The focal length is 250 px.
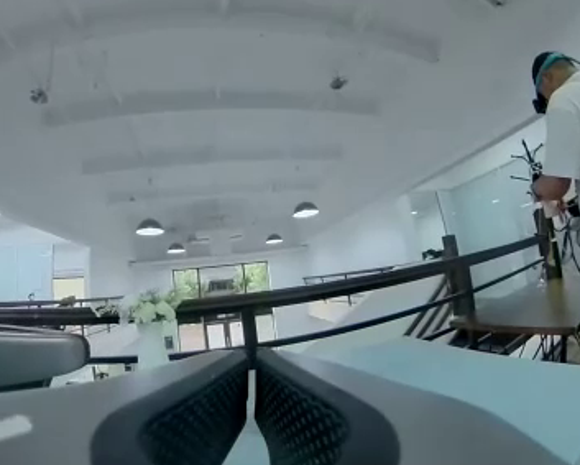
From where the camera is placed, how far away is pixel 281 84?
3.212m

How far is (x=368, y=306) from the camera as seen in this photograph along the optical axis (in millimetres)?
2846

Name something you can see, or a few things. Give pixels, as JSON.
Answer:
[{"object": "table", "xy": [526, 308]}]

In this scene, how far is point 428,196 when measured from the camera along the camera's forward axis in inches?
202.86

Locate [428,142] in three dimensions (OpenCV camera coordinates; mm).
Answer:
(2053, -1309, 3370)

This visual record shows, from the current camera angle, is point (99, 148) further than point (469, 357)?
Yes

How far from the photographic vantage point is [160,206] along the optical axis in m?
5.345

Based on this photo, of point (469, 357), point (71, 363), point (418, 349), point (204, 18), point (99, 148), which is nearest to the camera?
point (71, 363)

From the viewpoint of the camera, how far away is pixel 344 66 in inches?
119.05

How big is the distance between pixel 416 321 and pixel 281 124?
3.610 metres

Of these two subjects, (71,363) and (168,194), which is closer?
(71,363)

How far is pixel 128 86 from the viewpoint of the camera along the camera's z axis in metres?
2.526

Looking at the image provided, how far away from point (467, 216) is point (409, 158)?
83.85 inches

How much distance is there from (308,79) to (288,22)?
1.045 meters

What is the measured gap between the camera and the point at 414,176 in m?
3.722

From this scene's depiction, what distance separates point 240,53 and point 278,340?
307.1 centimetres

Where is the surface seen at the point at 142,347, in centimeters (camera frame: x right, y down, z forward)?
(-39.3, 31.7, 56.5)

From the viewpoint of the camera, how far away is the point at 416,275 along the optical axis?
4.392ft
